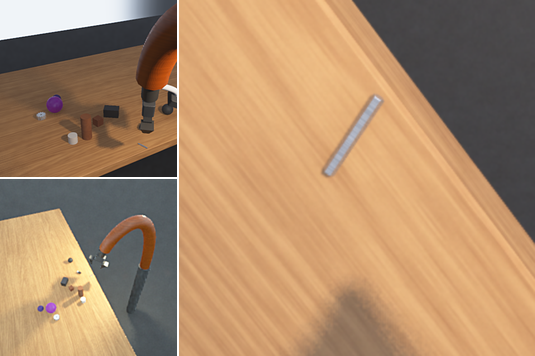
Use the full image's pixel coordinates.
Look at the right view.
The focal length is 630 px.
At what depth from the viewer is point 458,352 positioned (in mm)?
242

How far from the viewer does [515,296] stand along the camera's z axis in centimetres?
22.7

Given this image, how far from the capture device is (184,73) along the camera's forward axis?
0.231 metres

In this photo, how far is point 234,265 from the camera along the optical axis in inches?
10.10

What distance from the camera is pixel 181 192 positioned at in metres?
0.251

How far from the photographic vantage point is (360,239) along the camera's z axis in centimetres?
23.6

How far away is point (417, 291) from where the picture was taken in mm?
237

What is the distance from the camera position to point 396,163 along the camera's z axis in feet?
0.725

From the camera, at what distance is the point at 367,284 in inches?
9.53
